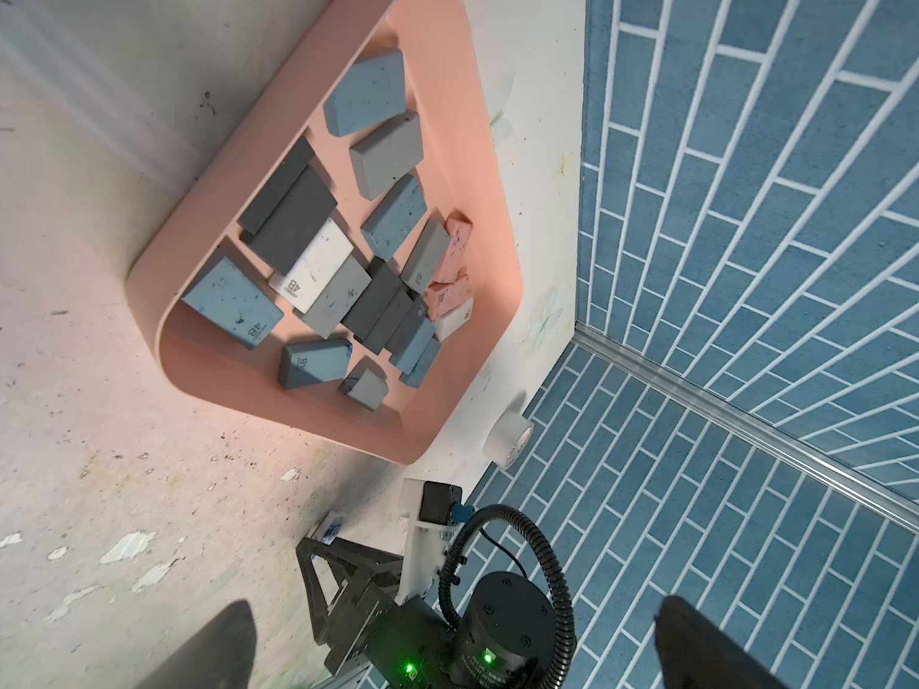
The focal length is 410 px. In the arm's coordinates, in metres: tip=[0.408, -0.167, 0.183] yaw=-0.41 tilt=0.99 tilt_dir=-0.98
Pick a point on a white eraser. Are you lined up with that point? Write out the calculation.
White eraser: at (314, 266)
Going straight down, the gripper lands at: (141, 318)
Error right in the picture ≈ 0.076 m
Error up in the picture ≈ -0.034 m, after correcting for the viewing angle (in raw pixels, the point is above the landing spot)
Picture right, in the arm's axes = (cos(yaw), sin(yaw)) = (cos(-0.41), sin(-0.41)) = (0.917, -0.399)
Picture up, in the arm's axes = (-sin(yaw), cos(yaw)) = (0.399, 0.917)
Move = error right × picture right + error up × picture up = 0.076 × (0.917, -0.399) + (-0.034) × (0.399, 0.917) = (0.056, -0.062) m
New position = tip + move = (0.408, -0.167) + (0.056, -0.062) = (0.464, -0.229) m
Distance to move = √(0.056² + (-0.062)²) = 0.084 m
Lined up (within 0.02 m)? 0.084 ≥ 0.02, so no
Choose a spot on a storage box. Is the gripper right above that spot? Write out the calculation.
Storage box: at (478, 190)
Going straight down, the gripper lands at: (141, 318)
Error right in the picture ≈ 0.201 m
Error up in the picture ≈ -0.049 m, after correcting for the viewing angle (in raw pixels, the point is above the landing spot)
Picture right, in the arm's axes = (cos(yaw), sin(yaw)) = (cos(-0.41), sin(-0.41)) = (0.917, -0.399)
Picture up, in the arm's axes = (-sin(yaw), cos(yaw)) = (0.399, 0.917)
Move = error right × picture right + error up × picture up = 0.201 × (0.917, -0.399) + (-0.049) × (0.399, 0.917) = (0.165, -0.125) m
New position = tip + move = (0.408, -0.167) + (0.165, -0.125) = (0.573, -0.292) m
Distance to move = √(0.165² + (-0.125)²) = 0.207 m
Lined up (within 0.02 m)? 0.207 ≥ 0.02, so no
